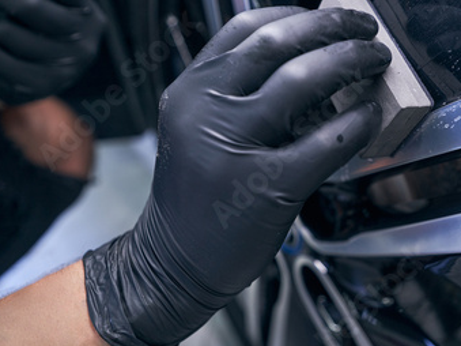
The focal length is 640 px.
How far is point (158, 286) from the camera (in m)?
0.359
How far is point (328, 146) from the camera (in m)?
0.313
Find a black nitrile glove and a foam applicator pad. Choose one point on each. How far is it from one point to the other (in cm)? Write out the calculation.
Black nitrile glove: at (233, 170), depth: about 32.1 cm
Foam applicator pad: at (384, 87), depth: about 31.9 cm
Offset across the image: about 8.7 cm
Depth offset = 32.1 - 31.9 = 0.2 cm
Straight-line distance = sqrt(offset across the image^2 + depth offset^2) = sqrt(8.7^2 + 0.2^2) = 8.7 cm
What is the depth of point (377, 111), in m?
0.316
